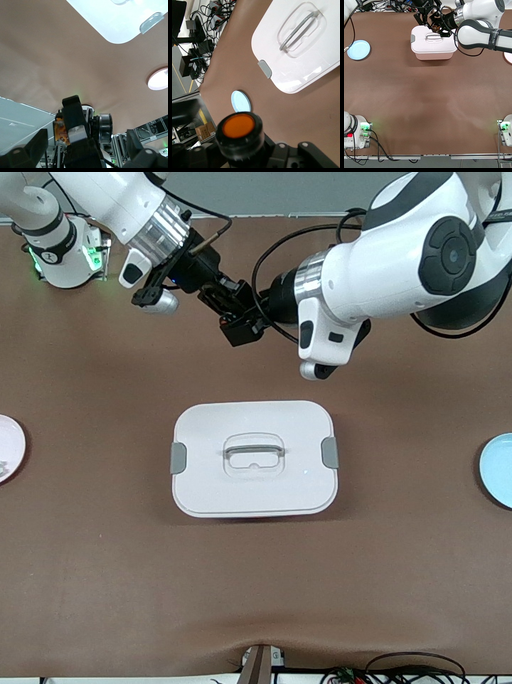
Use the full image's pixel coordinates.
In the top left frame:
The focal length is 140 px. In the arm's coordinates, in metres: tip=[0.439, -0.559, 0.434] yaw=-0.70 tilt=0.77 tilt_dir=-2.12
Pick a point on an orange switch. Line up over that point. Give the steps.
Orange switch: at (60, 131)
Where the gripper would land: (72, 7)
Offset right in the picture ≈ -0.058 m
Offset up in the picture ≈ -0.122 m
Picture right, in the arm's axes = (cos(yaw), sin(yaw)) = (cos(-0.70), sin(-0.70)) = (0.765, -0.644)
Picture up, in the arm's axes = (-sin(yaw), cos(yaw)) = (0.644, 0.765)
Move = offset right × picture right + offset up × picture up = -0.058 × (0.765, -0.644) + (-0.122) × (0.644, 0.765) = (-0.123, -0.056) m
Goal = tip + move = (0.439, -0.559) + (-0.123, -0.056) = (0.316, -0.615) m
Distance to move = √((-0.123)² + (-0.056)²) = 0.135 m
Lined up already (within 0.02 m)? 0.135 ≥ 0.02, so no
